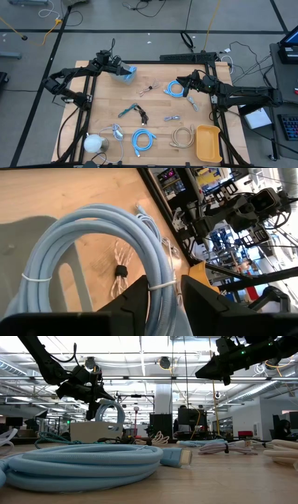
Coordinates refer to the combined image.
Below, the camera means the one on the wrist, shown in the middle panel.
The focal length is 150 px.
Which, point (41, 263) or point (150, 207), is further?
point (150, 207)

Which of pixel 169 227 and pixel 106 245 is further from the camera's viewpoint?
pixel 169 227

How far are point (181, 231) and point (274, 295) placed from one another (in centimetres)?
64.4

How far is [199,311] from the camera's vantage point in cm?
7.6

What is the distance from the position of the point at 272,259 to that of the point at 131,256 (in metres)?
4.219

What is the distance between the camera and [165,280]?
0.094 m

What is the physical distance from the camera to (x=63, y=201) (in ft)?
0.800

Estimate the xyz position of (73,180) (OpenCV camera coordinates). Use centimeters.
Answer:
(-14.3, -13.6, 27.8)

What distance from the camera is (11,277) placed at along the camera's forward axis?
0.157 metres

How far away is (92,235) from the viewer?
27.4 centimetres

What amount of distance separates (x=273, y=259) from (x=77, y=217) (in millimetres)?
4417

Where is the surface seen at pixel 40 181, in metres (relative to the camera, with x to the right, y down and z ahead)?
(-0.163, -0.107, 0.221)

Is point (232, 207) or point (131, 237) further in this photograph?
point (232, 207)

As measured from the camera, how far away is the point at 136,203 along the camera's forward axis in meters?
0.474

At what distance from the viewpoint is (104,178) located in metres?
0.367

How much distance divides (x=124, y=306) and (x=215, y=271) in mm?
809

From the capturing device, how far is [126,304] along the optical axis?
6.4 centimetres

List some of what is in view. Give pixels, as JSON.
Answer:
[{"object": "light blue cable coil", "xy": [93, 251]}]
